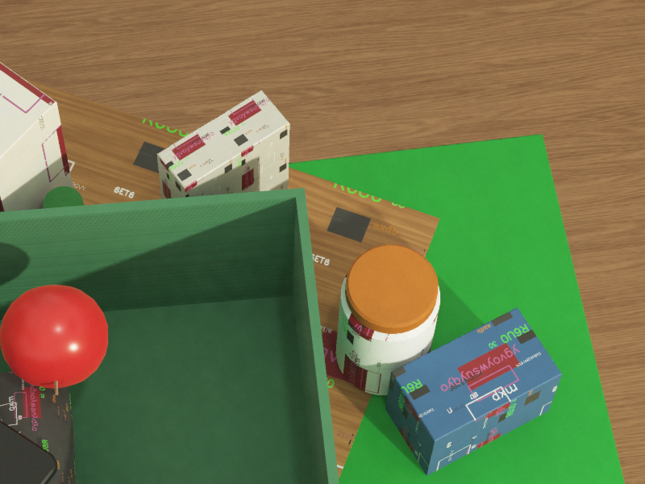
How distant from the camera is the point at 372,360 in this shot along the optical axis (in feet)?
4.57

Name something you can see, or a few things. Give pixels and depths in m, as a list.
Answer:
- jar [385,315]: 1.345 m

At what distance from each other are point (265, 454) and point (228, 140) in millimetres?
251

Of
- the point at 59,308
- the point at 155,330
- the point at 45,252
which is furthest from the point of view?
the point at 155,330

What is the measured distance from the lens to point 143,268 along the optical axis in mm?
1417

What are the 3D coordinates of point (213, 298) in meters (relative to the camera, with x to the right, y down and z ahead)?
(-0.088, 0.045, 1.478)

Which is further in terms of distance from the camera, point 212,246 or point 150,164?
point 150,164

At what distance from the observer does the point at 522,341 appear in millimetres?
1399

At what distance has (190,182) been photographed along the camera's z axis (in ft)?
4.40

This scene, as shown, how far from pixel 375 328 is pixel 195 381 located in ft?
0.59

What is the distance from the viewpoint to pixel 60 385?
1.32 metres

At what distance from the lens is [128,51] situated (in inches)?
106.31

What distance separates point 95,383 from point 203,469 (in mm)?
113

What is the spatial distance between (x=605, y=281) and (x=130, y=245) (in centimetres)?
128.7

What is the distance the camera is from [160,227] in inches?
53.62

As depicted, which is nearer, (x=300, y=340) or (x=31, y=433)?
(x=31, y=433)

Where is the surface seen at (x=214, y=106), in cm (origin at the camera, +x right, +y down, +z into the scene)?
(-15.6, -19.7, 266.1)

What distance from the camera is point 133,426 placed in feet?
4.71
